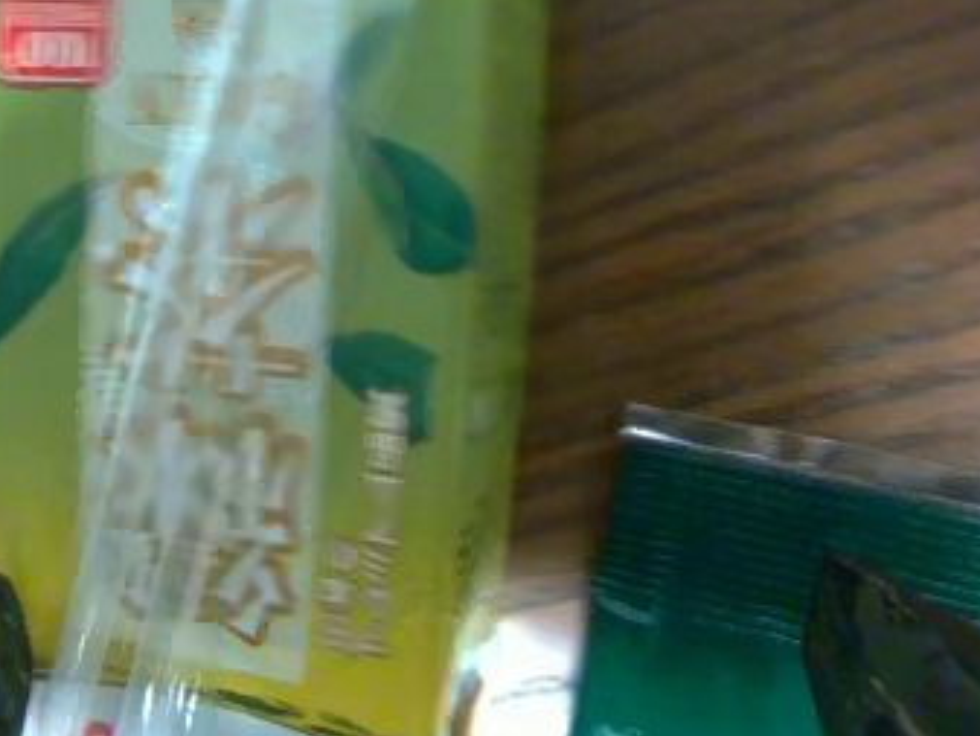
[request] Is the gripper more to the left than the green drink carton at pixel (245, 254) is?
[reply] No.
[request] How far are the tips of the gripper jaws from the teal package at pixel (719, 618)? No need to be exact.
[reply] About 4 centimetres.
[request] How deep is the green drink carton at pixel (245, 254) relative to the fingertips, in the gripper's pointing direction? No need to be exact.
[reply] About 1 centimetre.
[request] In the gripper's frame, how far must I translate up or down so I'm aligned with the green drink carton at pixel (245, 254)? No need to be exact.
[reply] Go 4 centimetres up.
